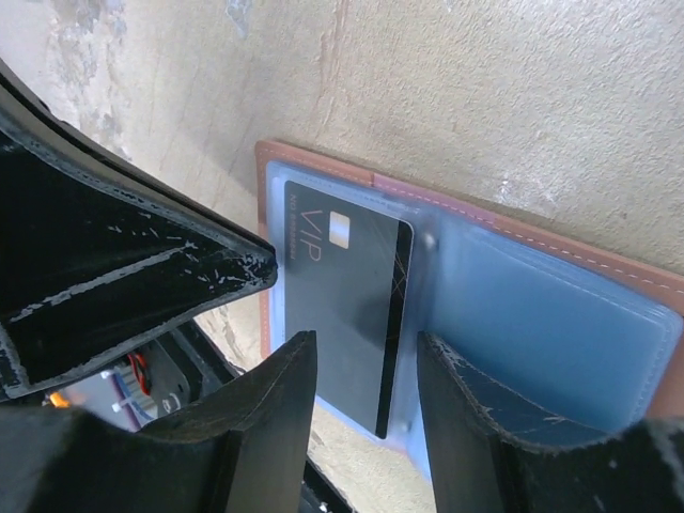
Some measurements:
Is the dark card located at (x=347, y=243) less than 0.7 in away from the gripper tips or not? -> No
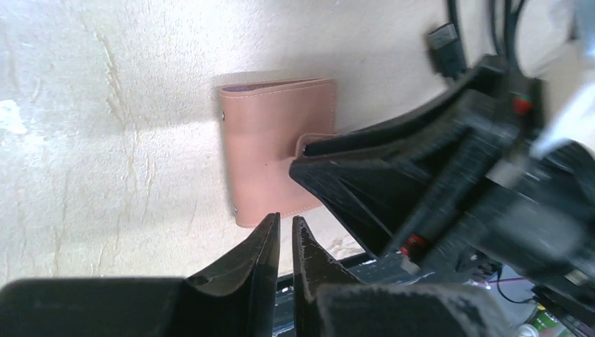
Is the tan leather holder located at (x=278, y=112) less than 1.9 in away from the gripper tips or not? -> No
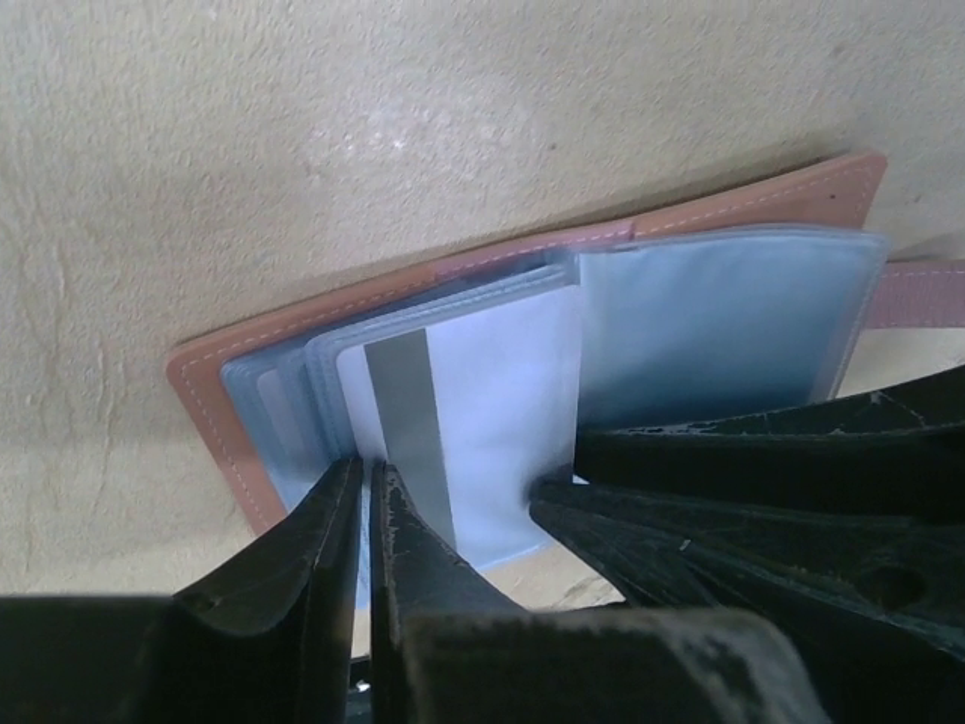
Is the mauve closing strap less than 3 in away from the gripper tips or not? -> No
